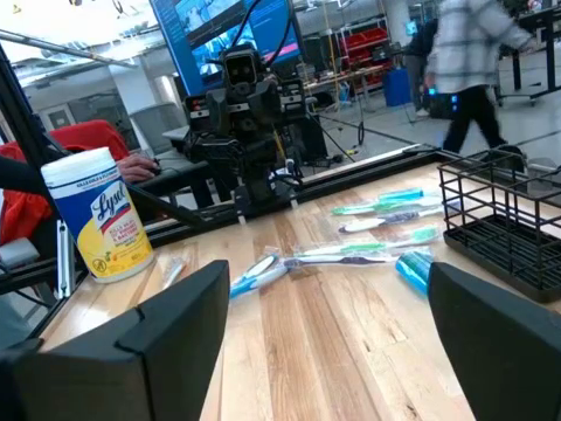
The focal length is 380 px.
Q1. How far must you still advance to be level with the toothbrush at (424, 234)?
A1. Estimated 36.6 cm.

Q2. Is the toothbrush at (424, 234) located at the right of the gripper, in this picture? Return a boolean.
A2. True

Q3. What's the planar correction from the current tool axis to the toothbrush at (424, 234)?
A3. It's 16.3 cm to the right and 15.0 cm down.

